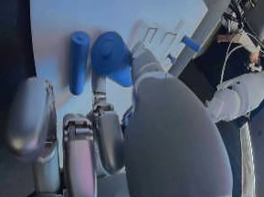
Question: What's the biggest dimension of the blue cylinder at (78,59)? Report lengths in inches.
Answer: It measures roughly 1.9 in.

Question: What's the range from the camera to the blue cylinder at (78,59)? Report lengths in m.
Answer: Roughly 0.085 m.

